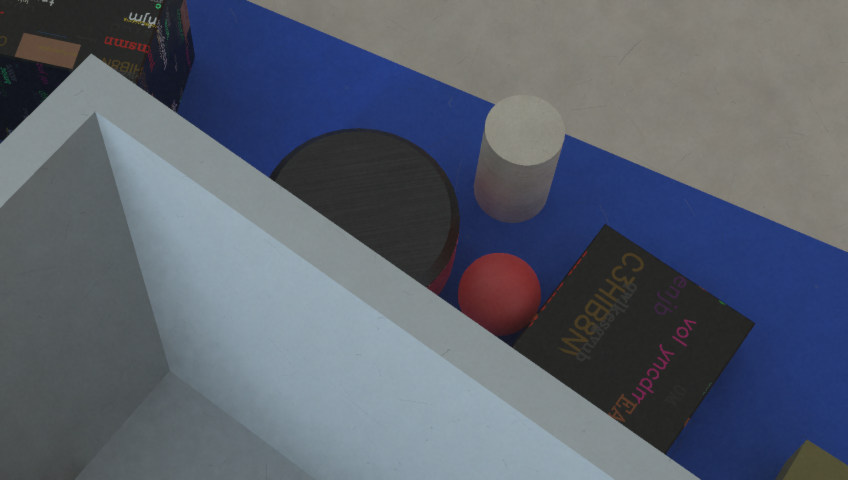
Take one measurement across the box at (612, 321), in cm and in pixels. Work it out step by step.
Actual size ~ 7.5 cm
Edge pixels: (559, 284), (709, 388)
Size in the image = sqrt((709 - 559)**2 + (388 - 284)**2) = 183 px
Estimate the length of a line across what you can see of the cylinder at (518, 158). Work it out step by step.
Actual size ~ 3.2 cm
Edge pixels: (480, 149), (555, 168)
Size in the image = sqrt((555 - 480)**2 + (168 - 149)**2) = 77 px
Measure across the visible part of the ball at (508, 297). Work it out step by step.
Actual size ~ 3.4 cm
Edge pixels: (467, 269), (534, 315)
Size in the image = sqrt((534 - 467)**2 + (315 - 269)**2) = 81 px
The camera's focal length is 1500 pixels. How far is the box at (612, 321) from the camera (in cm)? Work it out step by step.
Distance = focal length * actual size / size in the image = 1500 * 7.5 / 183 = 61.5 cm
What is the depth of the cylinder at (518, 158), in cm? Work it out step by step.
Distance = focal length * actual size / size in the image = 1500 * 3.2 / 77 = 62.3 cm
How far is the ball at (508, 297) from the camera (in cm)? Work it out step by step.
Distance = focal length * actual size / size in the image = 1500 * 3.4 / 81 = 63.0 cm
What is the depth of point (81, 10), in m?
0.611
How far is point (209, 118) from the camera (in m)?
0.682
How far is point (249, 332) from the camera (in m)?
0.505
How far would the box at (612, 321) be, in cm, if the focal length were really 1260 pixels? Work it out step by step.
Distance = focal length * actual size / size in the image = 1260 * 7.5 / 183 = 51.6 cm
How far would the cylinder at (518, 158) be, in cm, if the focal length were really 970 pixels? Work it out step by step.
Distance = focal length * actual size / size in the image = 970 * 3.2 / 77 = 40.3 cm
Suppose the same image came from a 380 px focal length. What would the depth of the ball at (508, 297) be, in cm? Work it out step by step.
Distance = focal length * actual size / size in the image = 380 * 3.4 / 81 = 16.0 cm
